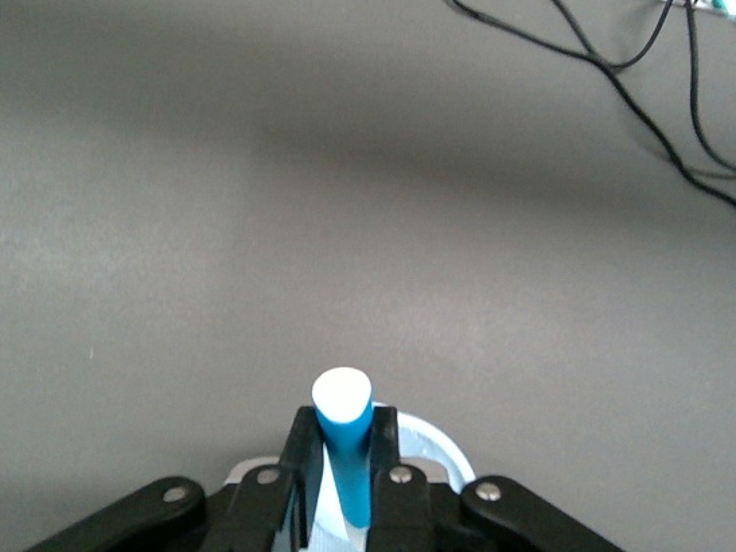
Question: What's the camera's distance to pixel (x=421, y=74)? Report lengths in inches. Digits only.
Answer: 14.8

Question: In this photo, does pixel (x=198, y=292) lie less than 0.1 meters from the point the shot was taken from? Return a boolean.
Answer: False

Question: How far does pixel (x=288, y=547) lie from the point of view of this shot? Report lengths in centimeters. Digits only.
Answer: 11.2

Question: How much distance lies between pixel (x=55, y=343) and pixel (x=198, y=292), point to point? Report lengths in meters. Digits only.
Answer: 0.090

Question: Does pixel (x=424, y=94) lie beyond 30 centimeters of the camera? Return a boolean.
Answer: True

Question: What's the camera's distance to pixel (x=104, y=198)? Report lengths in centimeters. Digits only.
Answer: 33.8

